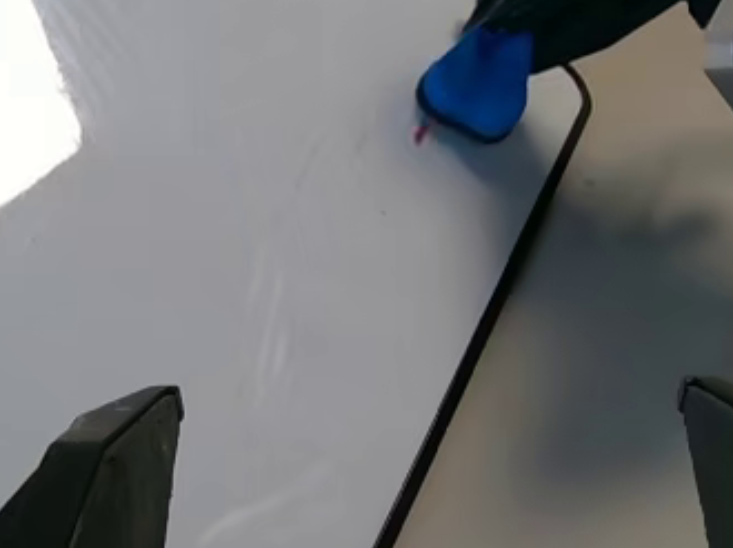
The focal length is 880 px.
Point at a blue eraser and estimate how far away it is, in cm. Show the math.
Pixel: (472, 92)
Edges: (465, 134), (482, 29)
Size in pixels = √((482 − 465)² + (134 − 29)²) = 106 px
Real size ≈ 3.4 cm
Distance from the camera = focal length × real size ÷ size in pixels = 880 × 3.4 ÷ 106 = 28.2 cm
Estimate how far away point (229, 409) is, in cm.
22.0
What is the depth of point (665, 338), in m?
0.272
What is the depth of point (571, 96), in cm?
34.9
